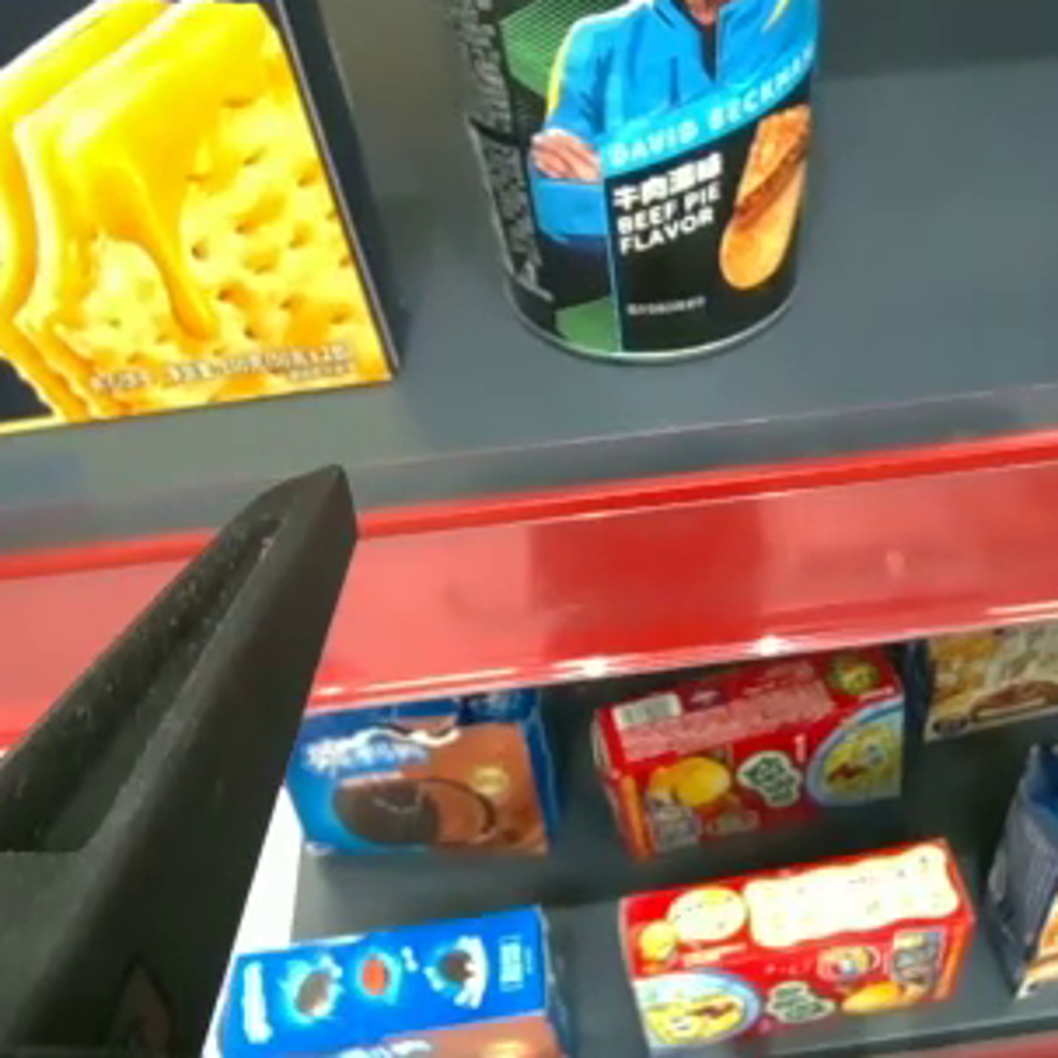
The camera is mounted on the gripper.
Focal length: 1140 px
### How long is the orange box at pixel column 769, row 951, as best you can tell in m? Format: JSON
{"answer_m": 0.143}

